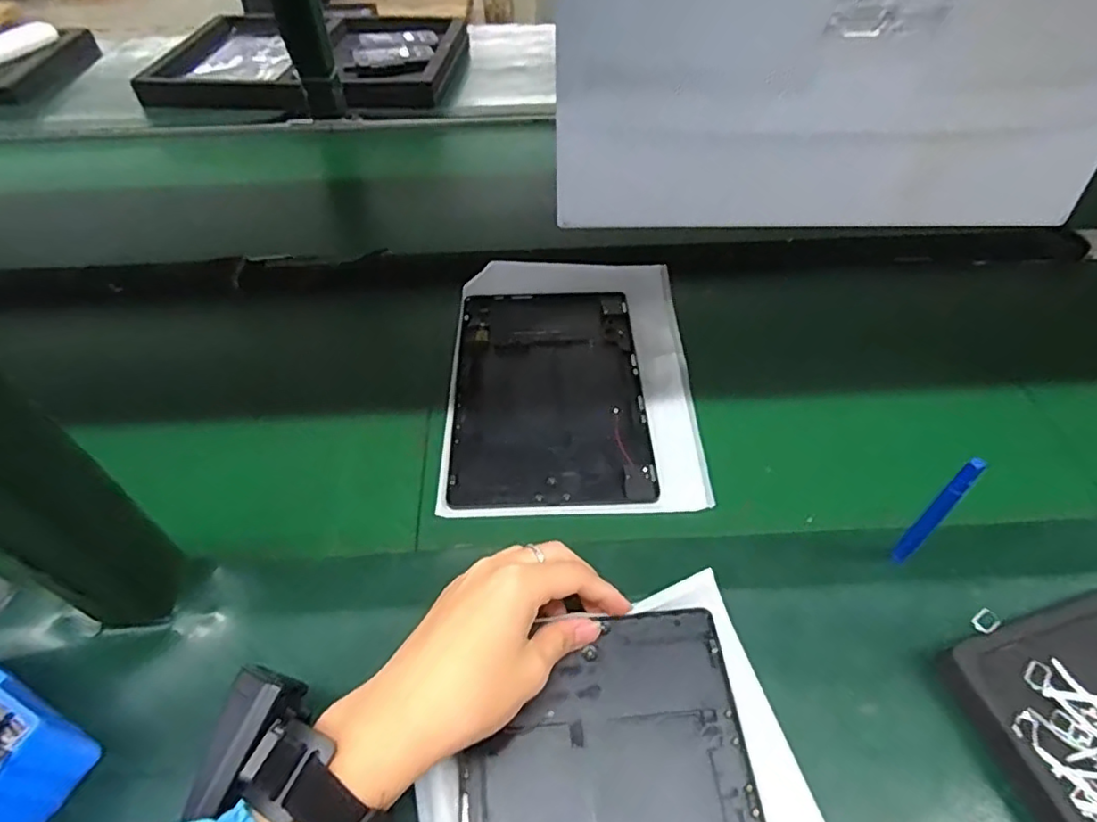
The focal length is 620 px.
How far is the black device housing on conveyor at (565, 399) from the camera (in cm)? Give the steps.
Opposite edges: (554, 294), (554, 507)
Actual size ~ 18.2 cm
Apparent size = 507 - 294 = 213 px
Depth = focal length * actual size / apparent size = 620 * 18.2 / 213 = 53.0 cm
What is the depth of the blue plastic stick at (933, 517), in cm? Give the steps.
Opposite edges: (982, 459), (892, 561)
Actual size ~ 8.1 cm
Apparent size = sqrt((982 - 892)**2 + (561 - 459)**2) = 136 px
Depth = focal length * actual size / apparent size = 620 * 8.1 / 136 = 36.9 cm
